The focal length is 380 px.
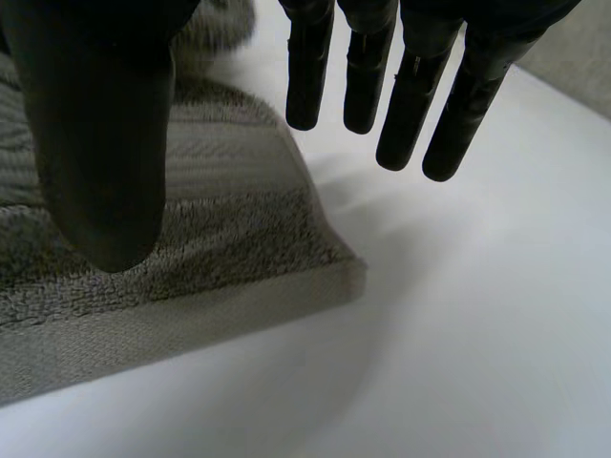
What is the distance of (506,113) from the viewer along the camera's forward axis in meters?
0.467

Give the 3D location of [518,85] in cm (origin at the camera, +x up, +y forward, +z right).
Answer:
(19.6, 51.9, 30.2)

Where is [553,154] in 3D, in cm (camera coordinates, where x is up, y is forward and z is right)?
(8.3, 43.0, 29.0)

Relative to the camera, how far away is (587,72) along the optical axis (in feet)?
1.670

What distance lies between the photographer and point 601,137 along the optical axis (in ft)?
1.542

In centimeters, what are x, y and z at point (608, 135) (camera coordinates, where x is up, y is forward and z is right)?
(11.5, 47.6, 39.2)

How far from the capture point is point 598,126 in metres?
0.486

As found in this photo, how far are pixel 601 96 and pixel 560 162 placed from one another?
0.573 feet

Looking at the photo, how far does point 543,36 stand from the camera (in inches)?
20.96

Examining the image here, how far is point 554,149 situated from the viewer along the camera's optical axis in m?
0.436

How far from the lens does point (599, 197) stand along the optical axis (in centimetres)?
39.5

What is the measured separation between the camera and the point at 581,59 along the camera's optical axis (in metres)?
0.510

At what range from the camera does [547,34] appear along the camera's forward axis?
52.9 cm
